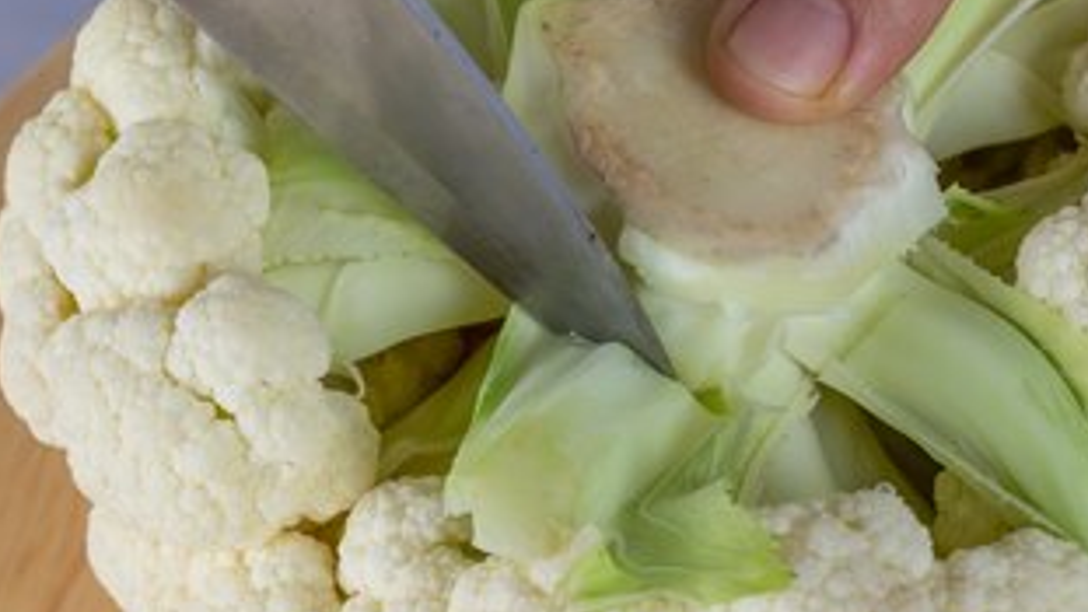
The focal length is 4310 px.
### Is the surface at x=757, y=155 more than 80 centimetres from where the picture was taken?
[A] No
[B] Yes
[A]

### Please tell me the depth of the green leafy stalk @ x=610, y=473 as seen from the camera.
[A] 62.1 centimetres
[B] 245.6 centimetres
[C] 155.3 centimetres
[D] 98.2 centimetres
[A]

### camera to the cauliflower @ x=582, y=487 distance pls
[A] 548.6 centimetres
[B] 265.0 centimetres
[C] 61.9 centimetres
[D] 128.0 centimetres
[C]

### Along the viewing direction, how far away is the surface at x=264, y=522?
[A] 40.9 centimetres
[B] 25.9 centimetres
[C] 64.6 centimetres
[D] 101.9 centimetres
[C]

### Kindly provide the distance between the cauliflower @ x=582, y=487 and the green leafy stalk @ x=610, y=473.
0.5 centimetres.

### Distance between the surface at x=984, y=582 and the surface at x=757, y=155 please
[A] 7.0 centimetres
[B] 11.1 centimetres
[A]

